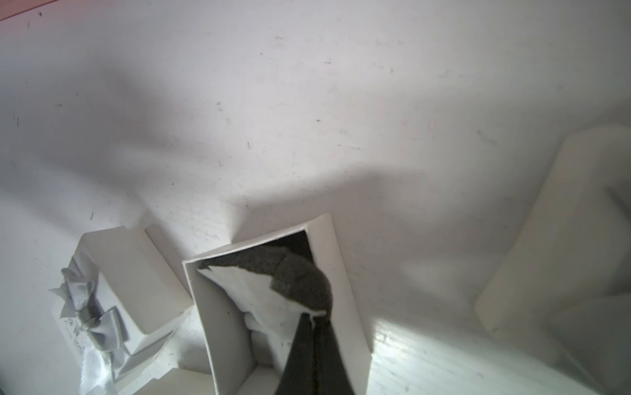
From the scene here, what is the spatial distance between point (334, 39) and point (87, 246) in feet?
0.596

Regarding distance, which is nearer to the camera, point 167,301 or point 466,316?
point 466,316

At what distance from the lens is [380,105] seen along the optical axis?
0.104m

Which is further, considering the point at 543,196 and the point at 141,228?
the point at 141,228

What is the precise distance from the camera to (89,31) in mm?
183

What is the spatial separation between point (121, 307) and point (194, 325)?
47 millimetres

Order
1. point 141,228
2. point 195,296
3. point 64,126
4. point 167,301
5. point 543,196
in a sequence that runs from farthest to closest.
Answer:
1. point 64,126
2. point 141,228
3. point 167,301
4. point 195,296
5. point 543,196

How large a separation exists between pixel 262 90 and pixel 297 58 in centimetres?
2.5

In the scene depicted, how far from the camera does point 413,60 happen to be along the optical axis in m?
0.098

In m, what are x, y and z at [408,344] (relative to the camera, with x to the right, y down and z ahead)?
(0.046, 0.067, 0.107)

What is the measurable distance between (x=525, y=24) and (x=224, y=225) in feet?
0.552

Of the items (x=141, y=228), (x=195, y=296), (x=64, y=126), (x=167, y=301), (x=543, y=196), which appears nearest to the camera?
(x=543, y=196)

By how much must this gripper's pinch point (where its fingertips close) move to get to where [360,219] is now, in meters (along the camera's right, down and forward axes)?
(0.023, -0.039, 0.015)

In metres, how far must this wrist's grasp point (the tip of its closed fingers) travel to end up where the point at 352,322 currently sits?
0.021

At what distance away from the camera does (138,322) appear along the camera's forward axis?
0.125 metres

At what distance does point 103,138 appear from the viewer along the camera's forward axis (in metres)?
0.183

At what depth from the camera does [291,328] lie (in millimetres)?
94

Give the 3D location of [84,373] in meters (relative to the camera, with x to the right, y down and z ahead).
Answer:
(-0.140, 0.101, 0.135)

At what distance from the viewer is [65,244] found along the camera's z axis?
213 millimetres

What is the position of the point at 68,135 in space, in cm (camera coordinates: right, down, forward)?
(-22.3, -5.1, 20.2)

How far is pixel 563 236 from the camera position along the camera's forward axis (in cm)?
7.2

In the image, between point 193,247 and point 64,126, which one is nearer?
point 193,247

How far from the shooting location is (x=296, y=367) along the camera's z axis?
0.215 feet

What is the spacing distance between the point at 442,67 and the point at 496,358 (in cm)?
11.8

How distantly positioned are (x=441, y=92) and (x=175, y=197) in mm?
169

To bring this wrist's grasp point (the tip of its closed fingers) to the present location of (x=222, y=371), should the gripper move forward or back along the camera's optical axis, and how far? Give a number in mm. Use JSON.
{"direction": "forward", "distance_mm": 20}

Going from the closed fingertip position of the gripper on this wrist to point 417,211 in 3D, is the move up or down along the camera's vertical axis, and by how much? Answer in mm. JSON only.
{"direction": "up", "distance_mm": 44}
